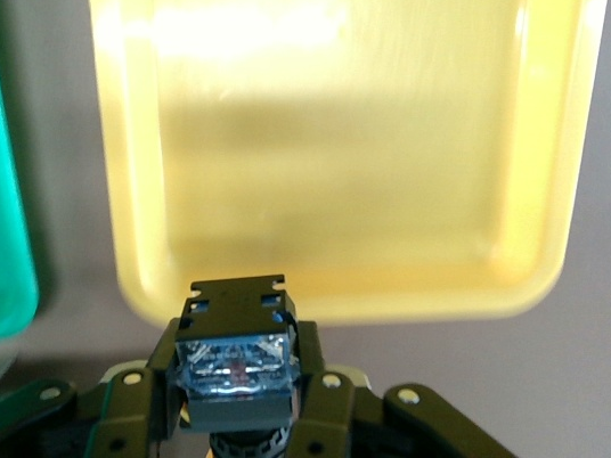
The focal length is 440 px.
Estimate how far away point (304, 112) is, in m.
0.259
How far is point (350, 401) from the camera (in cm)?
10.9
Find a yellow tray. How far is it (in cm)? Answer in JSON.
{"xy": [344, 96], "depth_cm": 25.8}
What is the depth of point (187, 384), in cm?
12.7
